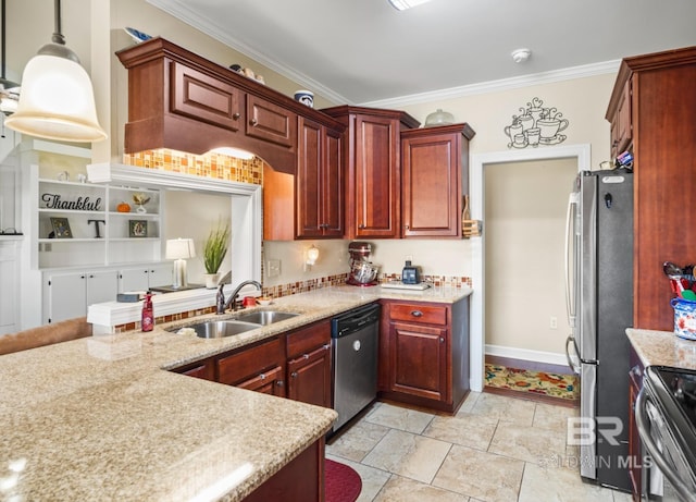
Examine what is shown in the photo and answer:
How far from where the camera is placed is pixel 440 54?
10.1ft

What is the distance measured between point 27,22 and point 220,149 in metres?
1.44

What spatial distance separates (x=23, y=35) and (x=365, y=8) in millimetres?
2172

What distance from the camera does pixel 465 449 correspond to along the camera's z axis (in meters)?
2.68

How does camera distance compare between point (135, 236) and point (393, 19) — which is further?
point (135, 236)

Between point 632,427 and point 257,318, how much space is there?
85.1 inches

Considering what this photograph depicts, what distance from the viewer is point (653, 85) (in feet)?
7.00

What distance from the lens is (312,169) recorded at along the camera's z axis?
3.13 m

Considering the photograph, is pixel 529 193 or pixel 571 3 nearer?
pixel 571 3

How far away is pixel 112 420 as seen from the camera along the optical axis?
1.10 metres

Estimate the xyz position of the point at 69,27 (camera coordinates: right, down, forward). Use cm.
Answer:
(-160, -128, 236)

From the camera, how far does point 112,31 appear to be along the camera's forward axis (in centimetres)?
213

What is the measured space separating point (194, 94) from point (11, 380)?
1.50 meters

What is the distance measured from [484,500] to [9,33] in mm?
3881

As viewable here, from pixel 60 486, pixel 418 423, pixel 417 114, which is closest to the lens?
pixel 60 486

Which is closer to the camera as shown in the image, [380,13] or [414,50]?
[380,13]

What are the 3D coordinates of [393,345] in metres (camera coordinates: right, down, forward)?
(0.37, 0.77, 3.35)

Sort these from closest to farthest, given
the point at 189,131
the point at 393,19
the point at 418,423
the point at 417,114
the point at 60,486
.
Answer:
1. the point at 60,486
2. the point at 189,131
3. the point at 393,19
4. the point at 418,423
5. the point at 417,114

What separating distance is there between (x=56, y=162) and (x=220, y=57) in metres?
1.85

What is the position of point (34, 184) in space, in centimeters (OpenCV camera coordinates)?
(-259, -55, 341)

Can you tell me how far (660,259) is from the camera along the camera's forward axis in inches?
83.6

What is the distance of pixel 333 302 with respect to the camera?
3.03 meters

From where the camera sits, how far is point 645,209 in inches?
84.4
